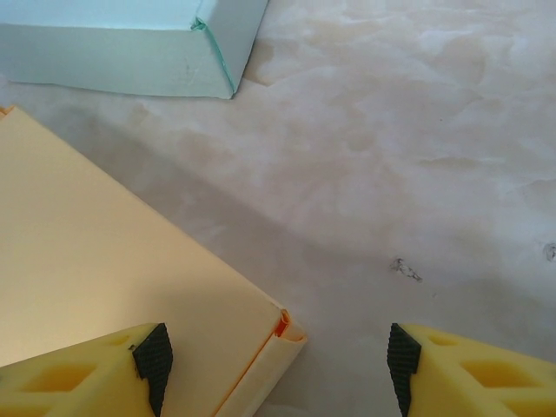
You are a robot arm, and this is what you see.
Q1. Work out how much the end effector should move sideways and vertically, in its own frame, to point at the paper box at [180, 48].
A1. 4.1 cm to the left; 7.2 cm up.

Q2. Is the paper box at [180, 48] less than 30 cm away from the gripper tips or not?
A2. Yep.

